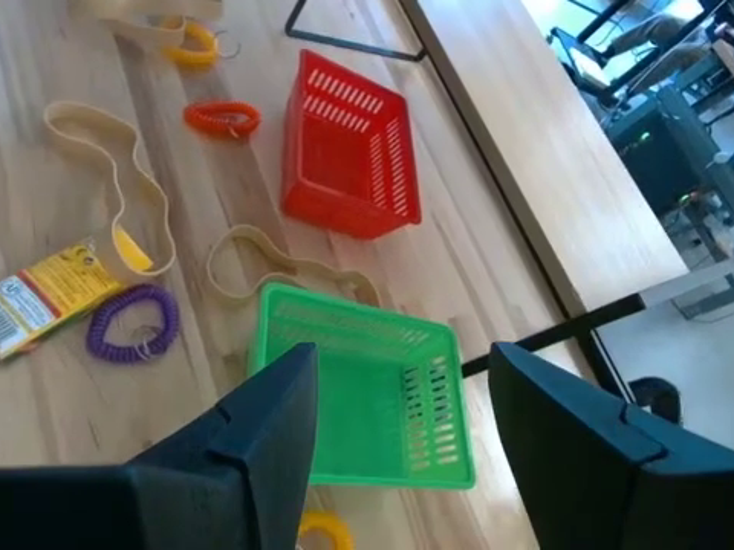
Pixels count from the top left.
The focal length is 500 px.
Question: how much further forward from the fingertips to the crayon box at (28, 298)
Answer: 0.146 m

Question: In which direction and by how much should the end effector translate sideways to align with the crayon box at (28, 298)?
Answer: 0.194 m to the left

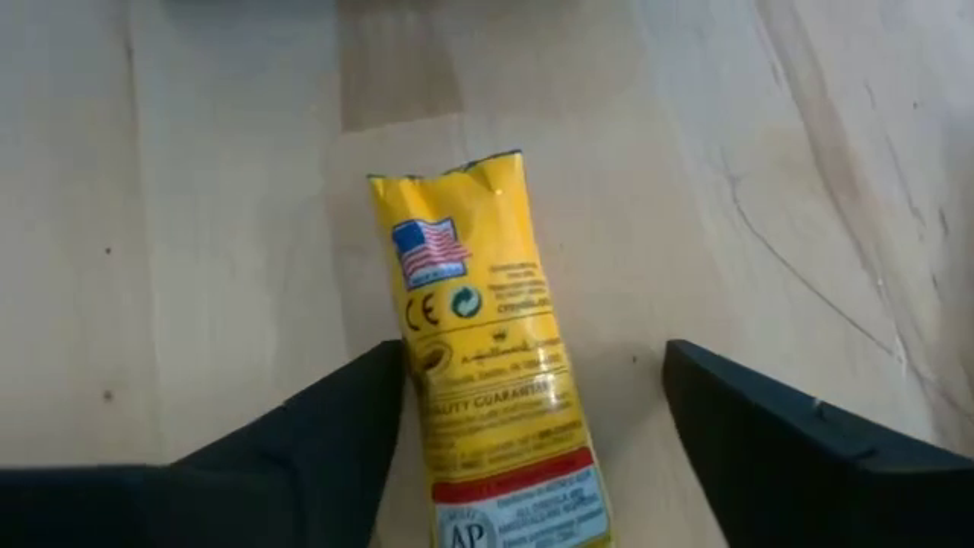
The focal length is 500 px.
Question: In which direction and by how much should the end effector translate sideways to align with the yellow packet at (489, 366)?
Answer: 0.012 m to the left

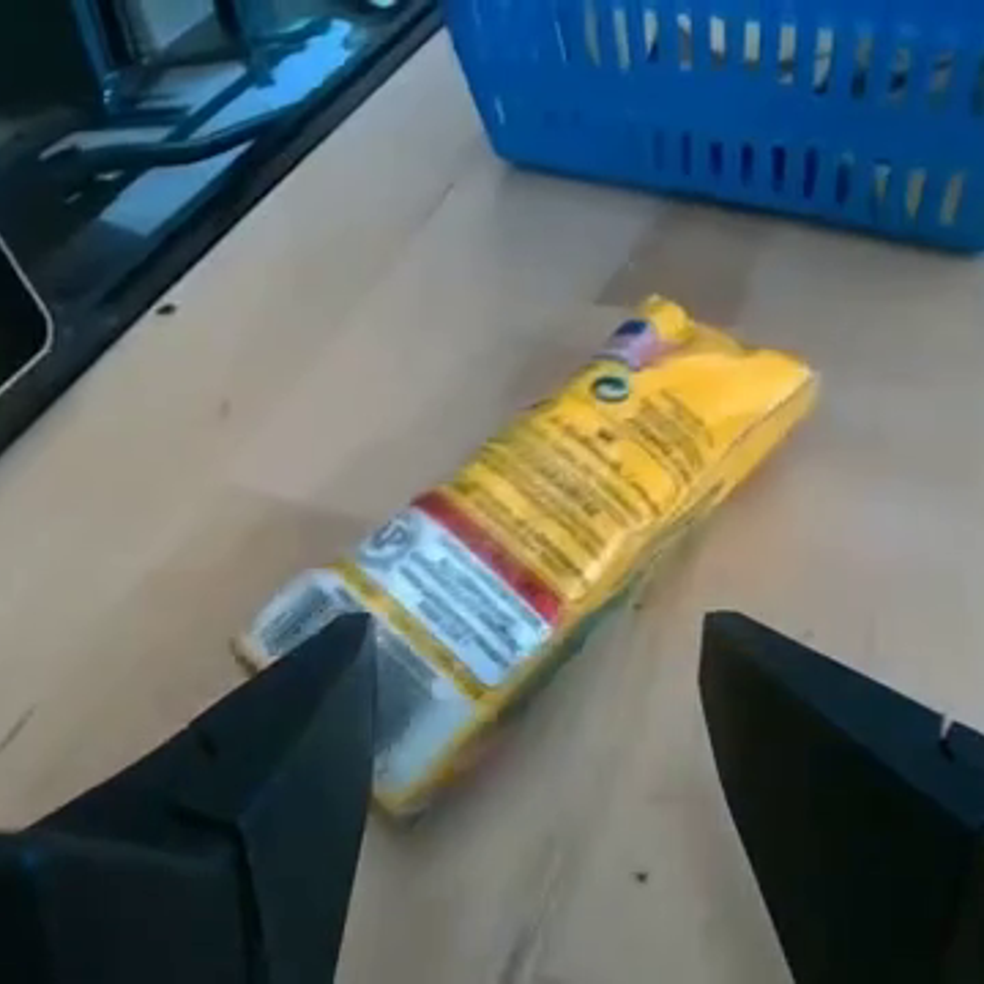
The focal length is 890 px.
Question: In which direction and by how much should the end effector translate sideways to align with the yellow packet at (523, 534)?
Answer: 0.003 m to the left

